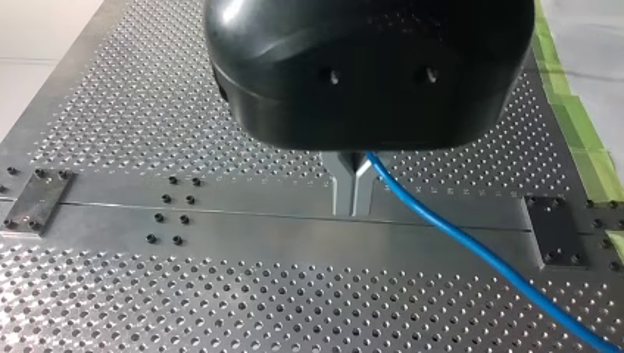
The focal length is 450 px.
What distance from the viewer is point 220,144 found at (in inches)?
24.45

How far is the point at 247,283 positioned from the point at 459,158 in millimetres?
330

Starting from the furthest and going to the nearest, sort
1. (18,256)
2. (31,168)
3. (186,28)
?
(186,28) → (31,168) → (18,256)

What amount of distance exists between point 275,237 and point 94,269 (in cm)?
20.1

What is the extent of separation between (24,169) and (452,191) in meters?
0.56

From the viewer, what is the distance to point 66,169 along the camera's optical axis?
58.8 centimetres

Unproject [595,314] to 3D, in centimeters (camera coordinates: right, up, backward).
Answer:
(29.1, -13.0, -46.9)

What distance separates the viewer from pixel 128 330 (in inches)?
17.78

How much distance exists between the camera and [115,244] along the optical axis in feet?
1.69

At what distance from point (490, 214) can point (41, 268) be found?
0.52 m

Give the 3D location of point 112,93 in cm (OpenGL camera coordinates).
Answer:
(-31.4, 14.9, -68.9)

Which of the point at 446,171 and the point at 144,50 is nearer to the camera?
the point at 446,171

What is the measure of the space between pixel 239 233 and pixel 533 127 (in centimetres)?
44.7

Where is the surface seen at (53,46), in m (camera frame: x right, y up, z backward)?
(-0.559, 0.306, -0.952)

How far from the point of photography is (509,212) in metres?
0.55

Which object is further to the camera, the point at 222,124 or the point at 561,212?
the point at 222,124

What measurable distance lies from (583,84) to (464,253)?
0.41 m

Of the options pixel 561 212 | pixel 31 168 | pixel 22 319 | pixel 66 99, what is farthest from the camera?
pixel 66 99

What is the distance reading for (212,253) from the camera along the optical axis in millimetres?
509

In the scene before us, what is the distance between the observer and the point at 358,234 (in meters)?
0.53

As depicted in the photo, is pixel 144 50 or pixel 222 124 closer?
pixel 222 124

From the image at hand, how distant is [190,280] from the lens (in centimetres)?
48.7

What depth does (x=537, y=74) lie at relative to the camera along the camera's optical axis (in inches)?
28.83
